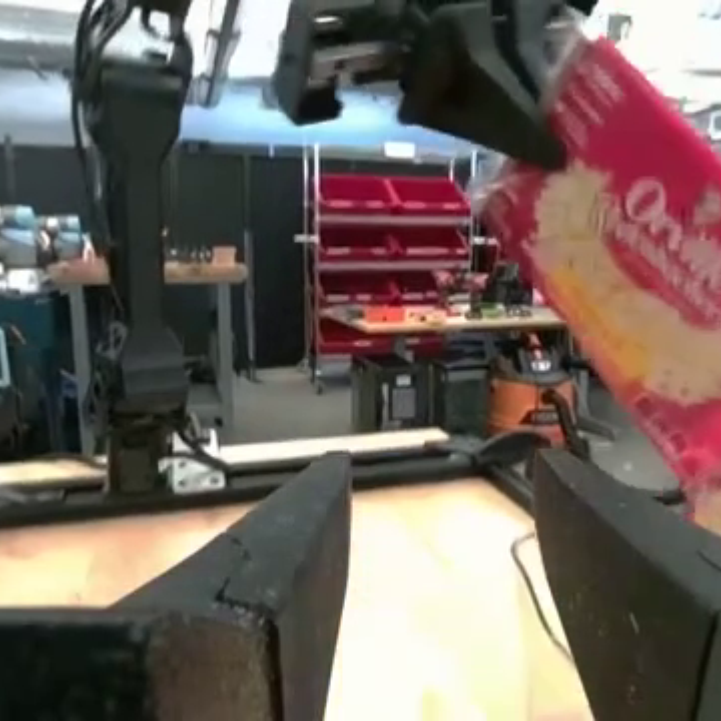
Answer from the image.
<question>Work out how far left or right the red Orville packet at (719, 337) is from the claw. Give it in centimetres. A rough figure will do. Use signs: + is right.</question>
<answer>12</answer>
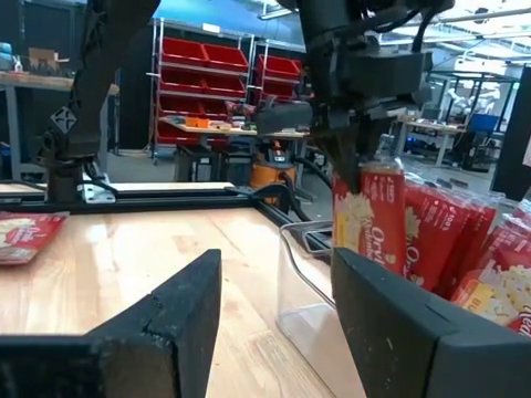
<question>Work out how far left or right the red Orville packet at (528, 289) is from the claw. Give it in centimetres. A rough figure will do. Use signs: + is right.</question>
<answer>21</answer>
